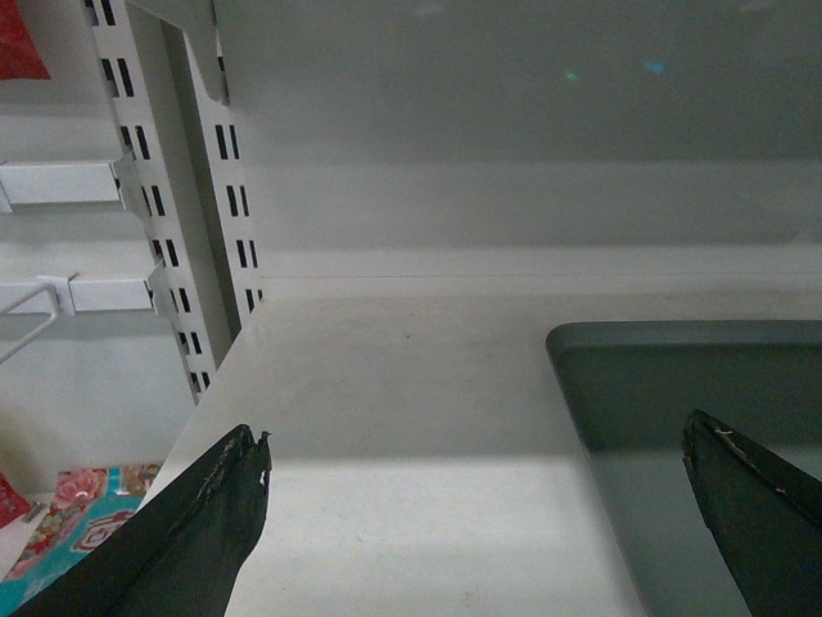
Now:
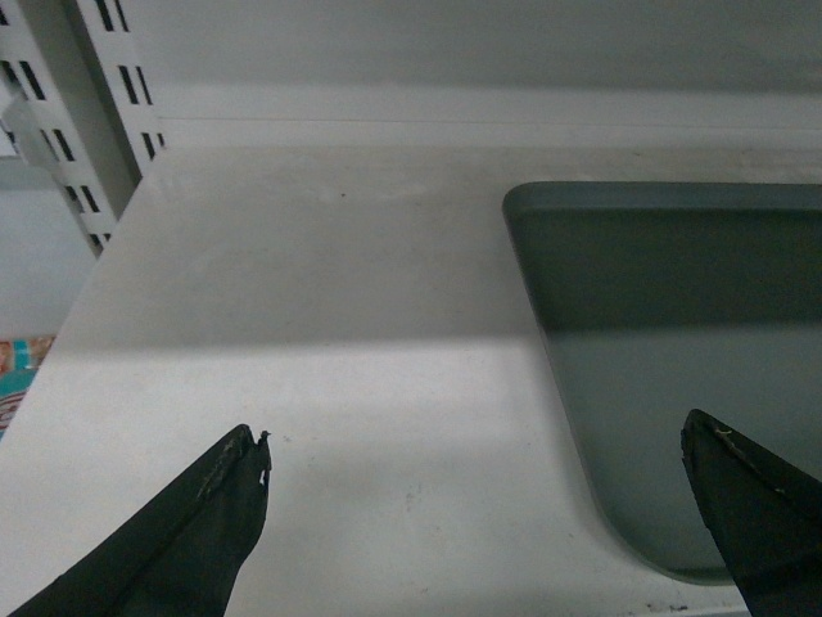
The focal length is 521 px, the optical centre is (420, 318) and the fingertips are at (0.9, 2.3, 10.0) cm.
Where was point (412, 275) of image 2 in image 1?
[468, 402]
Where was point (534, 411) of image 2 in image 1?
[582, 522]
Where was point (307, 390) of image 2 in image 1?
[377, 497]
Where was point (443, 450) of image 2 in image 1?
[498, 554]
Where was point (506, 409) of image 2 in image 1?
[555, 520]
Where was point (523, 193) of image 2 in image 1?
[564, 332]
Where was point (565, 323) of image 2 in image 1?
[606, 443]
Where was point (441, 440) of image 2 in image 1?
[496, 545]
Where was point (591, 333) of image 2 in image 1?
[631, 452]
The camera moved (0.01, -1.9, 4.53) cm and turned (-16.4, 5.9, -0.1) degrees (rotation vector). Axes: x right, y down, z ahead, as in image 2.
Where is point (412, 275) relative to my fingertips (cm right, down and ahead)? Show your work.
In image 1: (468, 402)
Lens distortion: small
With the camera's turn undone = (468, 402) rotated by (16.4, -5.9, 0.1) degrees = (414, 252)
Shift in y = 252 - 275 = -23 px
Pixels from centre = 252 - 318 = -66 px
Depth = (focal length * move down - pixels from centre * move ahead) / shift = (521 * (-1.9) - (-66) * 4.53) / (-23) = (-989.9 - (-298.98)) / (-23) = -690.92 / (-23) = 30.0 cm
Right of the camera = (x - centre x) * depth / focal length = (412 - 420) * 30.0 / 521 = -0.5 cm
Down from the camera = (y - centre y) * depth / focal length = (275 - 318) * 30.0 / 521 = -2.5 cm
Offset = (right, down, depth) - fingertips = (-0.5, -2.5, 30.0) - (0.9, 2.3, 10.0) = (-1.4, -4.8, 20.0) cm
If I closed now, would that point be between the fingertips? no
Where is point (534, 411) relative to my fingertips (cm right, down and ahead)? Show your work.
In image 1: (582, 522)
Lens distortion: small
With the camera's turn undone = (582, 522) rotated by (16.4, -5.9, 0.1) degrees = (516, 361)
Shift in y = 361 - 411 = -50 px
Pixels from centre = 361 - 318 = 43 px
Depth = (focal length * move down - pixels from centre * move ahead) / shift = (521 * (-1.9) - 43 * 4.53) / (-50) = (-989.9 - 194.79) / (-50) = -1184.69 / (-50) = 23.7 cm
Right of the camera = (x - centre x) * depth / focal length = (534 - 420) * 23.7 / 521 = 5.2 cm
Down from the camera = (y - centre y) * depth / focal length = (411 - 318) * 23.7 / 521 = 4.2 cm
Offset = (right, down, depth) - fingertips = (5.2, 4.2, 23.7) - (0.9, 2.3, 10.0) = (4.3, 1.9, 13.7) cm
If I closed now, would that point be between the fingertips? no
